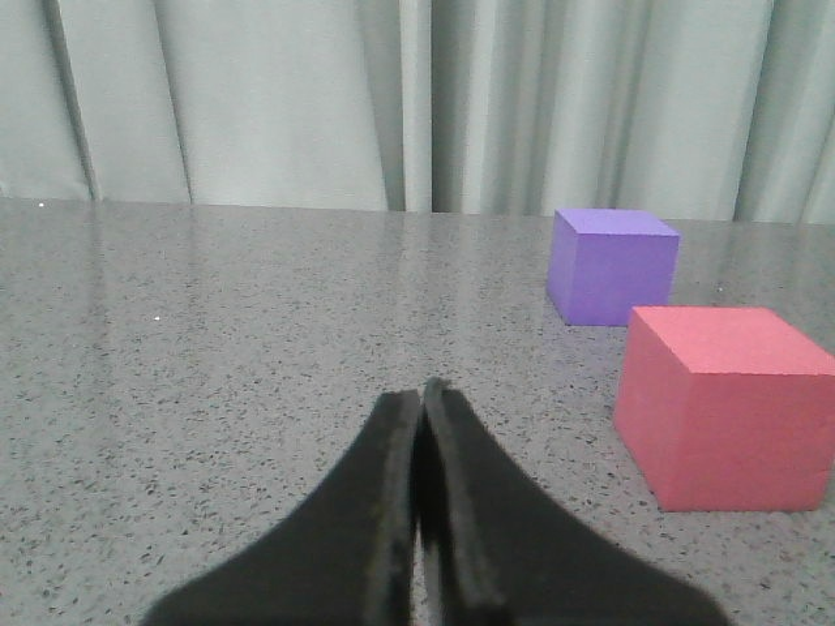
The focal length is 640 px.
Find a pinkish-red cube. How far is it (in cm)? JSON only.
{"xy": [726, 407], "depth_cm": 22.7}
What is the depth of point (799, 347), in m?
0.243
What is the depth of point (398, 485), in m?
0.080
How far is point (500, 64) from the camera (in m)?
0.609
